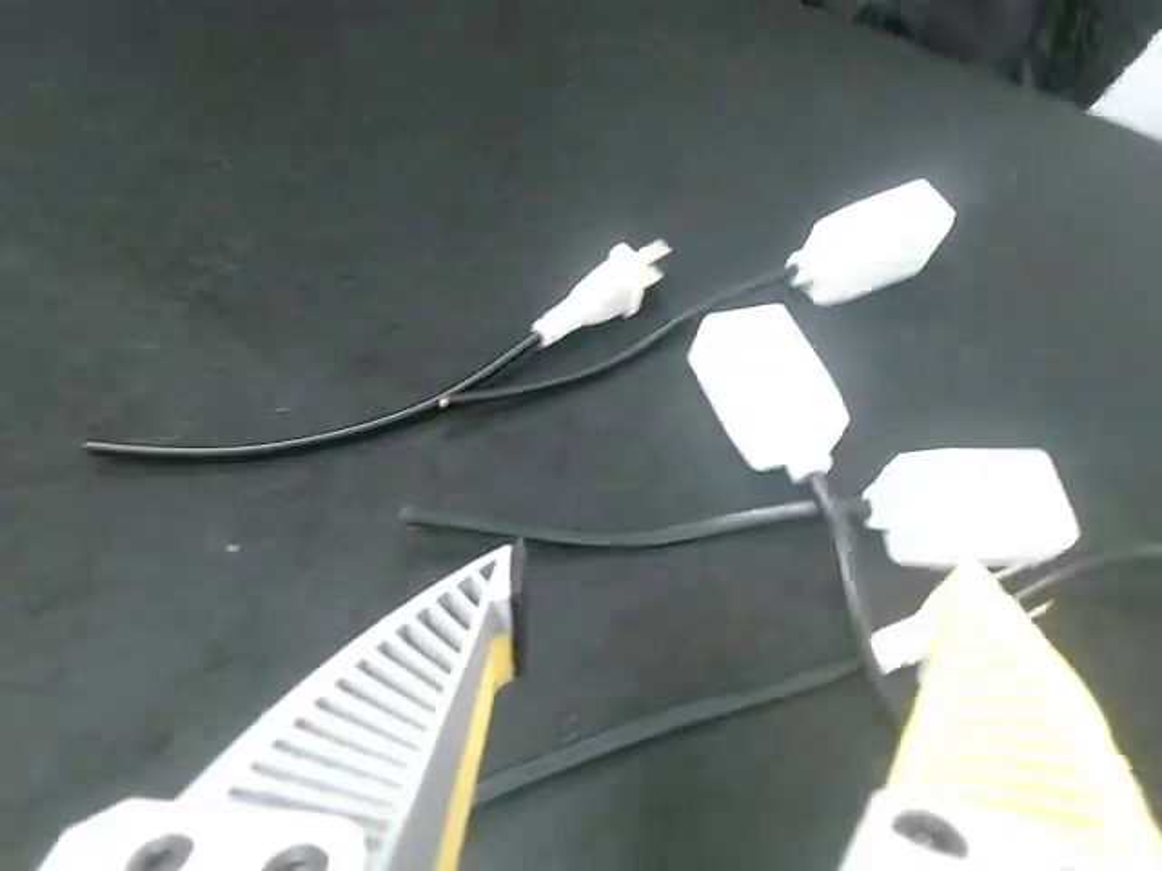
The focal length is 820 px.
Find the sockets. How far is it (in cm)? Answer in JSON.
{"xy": [772, 385], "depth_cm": 23.3}
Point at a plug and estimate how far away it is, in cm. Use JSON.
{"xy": [609, 289], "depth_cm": 24.4}
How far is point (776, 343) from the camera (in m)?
0.238
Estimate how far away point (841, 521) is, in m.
0.227
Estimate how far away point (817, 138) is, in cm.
30.1
